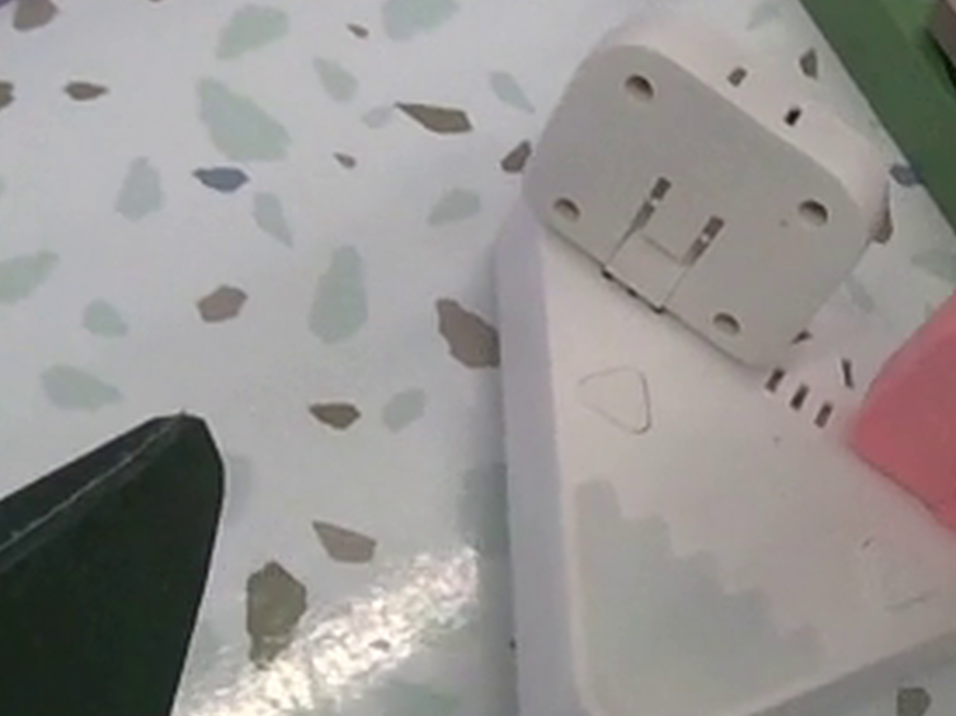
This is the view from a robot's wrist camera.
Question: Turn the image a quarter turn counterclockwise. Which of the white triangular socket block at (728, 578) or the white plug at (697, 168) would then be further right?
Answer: the white triangular socket block

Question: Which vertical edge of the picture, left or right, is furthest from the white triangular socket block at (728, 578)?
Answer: left

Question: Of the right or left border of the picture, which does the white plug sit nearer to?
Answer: right

